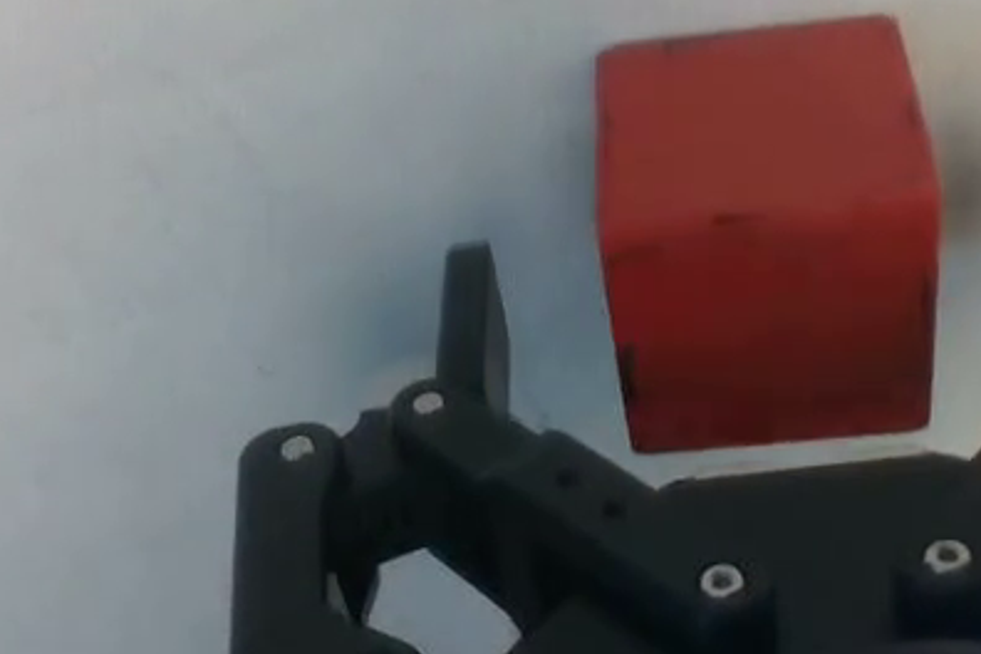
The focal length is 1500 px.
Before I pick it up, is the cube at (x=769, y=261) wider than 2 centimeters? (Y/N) Y.
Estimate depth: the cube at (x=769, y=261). About 0.208 meters.
